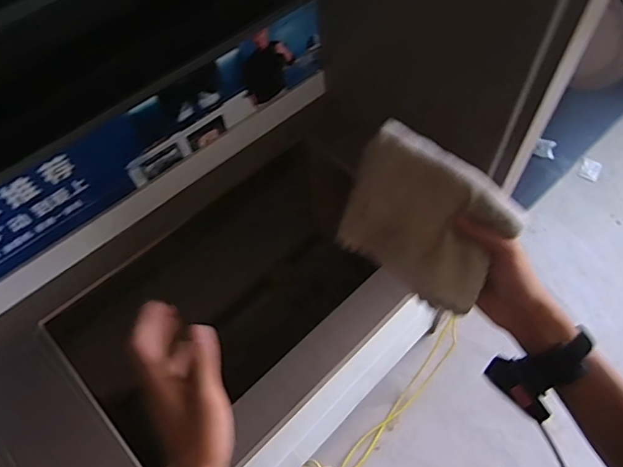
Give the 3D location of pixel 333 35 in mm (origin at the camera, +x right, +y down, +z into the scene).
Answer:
(47, -400, 943)

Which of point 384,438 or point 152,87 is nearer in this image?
point 152,87

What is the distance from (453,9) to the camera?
30.04 inches

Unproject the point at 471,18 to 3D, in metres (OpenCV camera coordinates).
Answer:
(0.264, -0.354, 0.749)

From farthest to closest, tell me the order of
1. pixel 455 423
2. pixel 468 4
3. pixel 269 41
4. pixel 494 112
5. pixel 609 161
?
pixel 609 161, pixel 455 423, pixel 269 41, pixel 494 112, pixel 468 4

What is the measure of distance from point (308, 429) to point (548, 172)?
127.1 centimetres

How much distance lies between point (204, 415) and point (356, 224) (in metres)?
0.24

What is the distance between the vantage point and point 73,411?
83.4 cm

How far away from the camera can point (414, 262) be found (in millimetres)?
465

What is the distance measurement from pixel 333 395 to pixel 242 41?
1.03 metres

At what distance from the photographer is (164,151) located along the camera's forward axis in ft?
3.09

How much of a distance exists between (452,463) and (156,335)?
1.23 metres

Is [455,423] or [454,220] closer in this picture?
[454,220]

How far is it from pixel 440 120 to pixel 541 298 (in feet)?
1.84

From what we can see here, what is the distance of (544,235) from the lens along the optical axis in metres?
1.66

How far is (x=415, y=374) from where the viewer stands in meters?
1.48

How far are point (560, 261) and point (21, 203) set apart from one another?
5.223ft

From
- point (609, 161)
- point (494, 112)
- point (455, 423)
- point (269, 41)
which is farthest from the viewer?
point (609, 161)

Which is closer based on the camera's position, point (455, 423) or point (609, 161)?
point (455, 423)

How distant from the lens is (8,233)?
32.39 inches

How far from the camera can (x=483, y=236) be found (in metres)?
0.44

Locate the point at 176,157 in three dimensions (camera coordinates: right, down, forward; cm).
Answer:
(-26.8, -15.3, 97.2)

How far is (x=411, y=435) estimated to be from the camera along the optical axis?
140.5 cm
